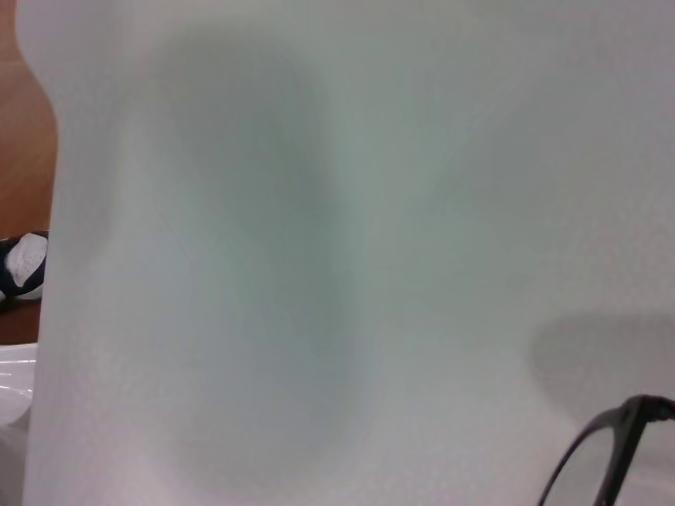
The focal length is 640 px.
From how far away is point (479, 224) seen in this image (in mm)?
252

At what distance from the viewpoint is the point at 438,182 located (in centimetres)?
25.7

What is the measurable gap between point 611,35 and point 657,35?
0.066 feet

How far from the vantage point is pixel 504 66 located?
27.0 cm

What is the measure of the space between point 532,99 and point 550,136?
1.8 centimetres

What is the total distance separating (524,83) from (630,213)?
6.8 cm

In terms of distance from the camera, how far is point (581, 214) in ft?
0.83

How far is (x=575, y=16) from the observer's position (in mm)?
271

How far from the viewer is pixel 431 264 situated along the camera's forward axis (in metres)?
0.25

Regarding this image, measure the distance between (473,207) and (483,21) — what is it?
82mm

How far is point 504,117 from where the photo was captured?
0.26m

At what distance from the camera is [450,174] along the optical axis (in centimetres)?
25.8

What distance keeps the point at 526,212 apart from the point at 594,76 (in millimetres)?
67

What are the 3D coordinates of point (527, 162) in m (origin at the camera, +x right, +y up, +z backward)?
(0.073, 0.037, -0.257)

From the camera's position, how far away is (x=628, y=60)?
269 millimetres

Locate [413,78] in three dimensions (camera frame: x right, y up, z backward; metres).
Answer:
(0.029, 0.075, -0.270)

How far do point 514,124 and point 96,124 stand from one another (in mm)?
171

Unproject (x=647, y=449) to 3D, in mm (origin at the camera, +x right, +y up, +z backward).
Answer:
(108, -69, -230)
